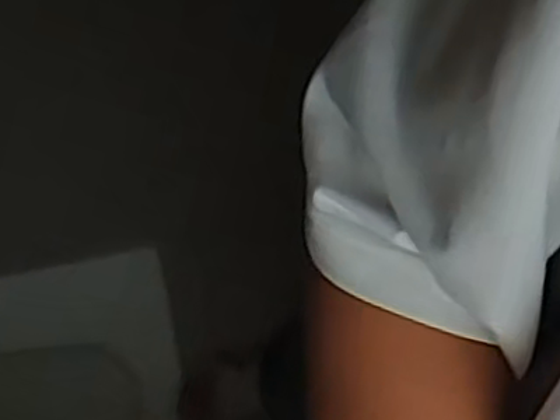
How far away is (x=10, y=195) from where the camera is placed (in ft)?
4.837

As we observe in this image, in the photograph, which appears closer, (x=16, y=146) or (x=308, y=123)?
(x=308, y=123)

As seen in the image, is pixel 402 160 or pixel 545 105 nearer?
pixel 545 105

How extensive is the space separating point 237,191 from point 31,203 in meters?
0.344

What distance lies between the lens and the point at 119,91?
4.687 ft

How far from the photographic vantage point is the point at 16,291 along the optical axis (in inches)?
59.63

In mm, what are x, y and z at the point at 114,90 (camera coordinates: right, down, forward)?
(-262, -189, 1426)

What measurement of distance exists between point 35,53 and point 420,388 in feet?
3.820

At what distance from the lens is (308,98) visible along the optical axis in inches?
13.54

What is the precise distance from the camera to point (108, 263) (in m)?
1.538

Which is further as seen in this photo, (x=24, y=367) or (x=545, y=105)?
(x=24, y=367)

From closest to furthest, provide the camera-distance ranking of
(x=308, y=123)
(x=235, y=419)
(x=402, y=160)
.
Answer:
1. (x=402, y=160)
2. (x=308, y=123)
3. (x=235, y=419)

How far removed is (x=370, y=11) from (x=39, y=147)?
121.6 cm

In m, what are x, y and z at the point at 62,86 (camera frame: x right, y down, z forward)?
(-0.342, -0.195, 1.408)

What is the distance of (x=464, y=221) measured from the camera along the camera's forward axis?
0.905ft

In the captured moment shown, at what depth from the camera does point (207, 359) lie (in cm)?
142.0

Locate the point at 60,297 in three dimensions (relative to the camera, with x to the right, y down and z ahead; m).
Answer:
(-0.374, 0.150, 1.530)

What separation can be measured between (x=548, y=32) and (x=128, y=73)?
4.086 ft

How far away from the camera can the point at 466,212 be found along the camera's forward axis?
0.273 metres

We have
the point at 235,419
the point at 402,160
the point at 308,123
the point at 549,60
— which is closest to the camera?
the point at 549,60

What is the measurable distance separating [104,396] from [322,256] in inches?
50.23

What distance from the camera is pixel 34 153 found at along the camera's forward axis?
1455 mm

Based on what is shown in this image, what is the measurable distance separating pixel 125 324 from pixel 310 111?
4.114 feet
